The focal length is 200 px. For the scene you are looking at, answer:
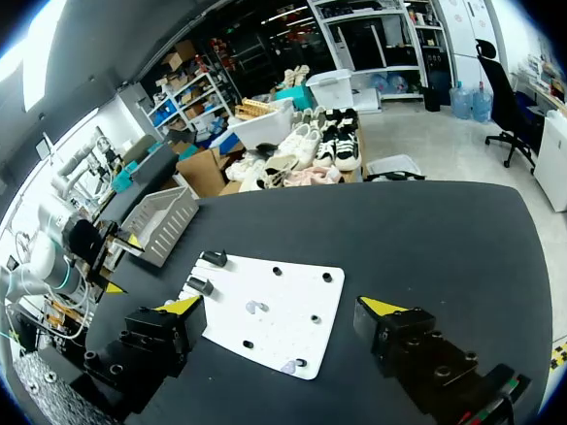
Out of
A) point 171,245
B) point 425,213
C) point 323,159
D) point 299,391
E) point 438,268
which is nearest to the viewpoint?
point 299,391

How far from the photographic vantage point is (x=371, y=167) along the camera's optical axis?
1.517 meters

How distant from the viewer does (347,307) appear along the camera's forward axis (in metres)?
0.238

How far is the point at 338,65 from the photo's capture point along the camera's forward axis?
91.18 inches

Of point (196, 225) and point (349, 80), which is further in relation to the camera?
point (349, 80)

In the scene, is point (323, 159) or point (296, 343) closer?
point (296, 343)

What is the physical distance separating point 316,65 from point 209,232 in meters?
3.454

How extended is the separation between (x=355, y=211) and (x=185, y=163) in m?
1.673

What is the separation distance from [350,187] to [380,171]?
124.0 centimetres

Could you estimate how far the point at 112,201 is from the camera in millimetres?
1728

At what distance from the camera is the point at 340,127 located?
932 millimetres

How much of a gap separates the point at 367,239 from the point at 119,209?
1.646 m

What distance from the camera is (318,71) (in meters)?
2.794

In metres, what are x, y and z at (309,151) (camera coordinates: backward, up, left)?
(-0.946, 0.291, -0.123)

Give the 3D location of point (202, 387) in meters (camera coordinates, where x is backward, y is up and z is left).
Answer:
(-0.210, -0.268, 0.125)

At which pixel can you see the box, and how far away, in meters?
(161, 224), 0.458 meters

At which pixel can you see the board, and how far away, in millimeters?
(272, 311), 265 millimeters

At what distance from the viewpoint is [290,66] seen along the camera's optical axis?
9.344 ft

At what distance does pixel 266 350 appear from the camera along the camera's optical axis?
8.90 inches
